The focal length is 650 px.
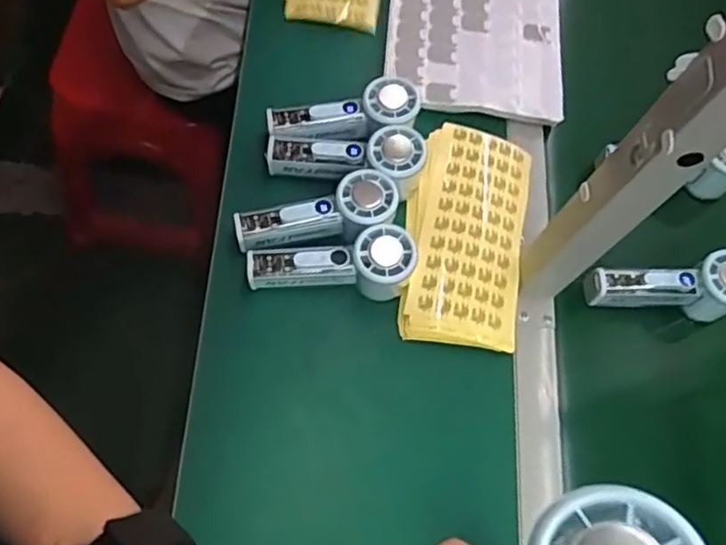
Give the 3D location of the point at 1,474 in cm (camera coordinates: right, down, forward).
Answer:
(-15.4, 8.6, 26.4)

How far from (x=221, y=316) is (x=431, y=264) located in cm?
20.7

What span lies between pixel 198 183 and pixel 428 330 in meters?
0.645

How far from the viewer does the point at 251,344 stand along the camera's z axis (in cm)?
60.8

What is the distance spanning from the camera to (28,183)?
1.446 meters

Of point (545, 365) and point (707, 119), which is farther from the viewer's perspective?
point (545, 365)

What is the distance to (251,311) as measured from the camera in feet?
2.014

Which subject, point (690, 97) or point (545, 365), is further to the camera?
point (545, 365)

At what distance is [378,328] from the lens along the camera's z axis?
2.046 feet

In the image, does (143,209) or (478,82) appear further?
(143,209)

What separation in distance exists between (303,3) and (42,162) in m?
0.950

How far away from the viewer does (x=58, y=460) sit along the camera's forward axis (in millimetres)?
280

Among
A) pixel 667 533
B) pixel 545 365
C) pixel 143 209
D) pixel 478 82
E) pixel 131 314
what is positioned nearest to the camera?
pixel 667 533

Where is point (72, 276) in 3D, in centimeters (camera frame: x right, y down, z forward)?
(-55.6, 0.9, 121.2)

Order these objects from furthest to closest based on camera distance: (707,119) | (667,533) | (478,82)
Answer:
1. (478,82)
2. (707,119)
3. (667,533)

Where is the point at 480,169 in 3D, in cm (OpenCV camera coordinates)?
(12.0, -10.5, 68.3)

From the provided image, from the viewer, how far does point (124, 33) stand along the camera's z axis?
86.9 cm

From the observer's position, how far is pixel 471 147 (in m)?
0.693

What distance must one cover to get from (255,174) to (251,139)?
38 mm

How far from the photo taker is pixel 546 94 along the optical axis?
29.33 inches

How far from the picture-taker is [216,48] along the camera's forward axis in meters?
0.875

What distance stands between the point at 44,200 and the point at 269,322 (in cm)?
106.1

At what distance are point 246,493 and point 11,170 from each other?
1.194 m
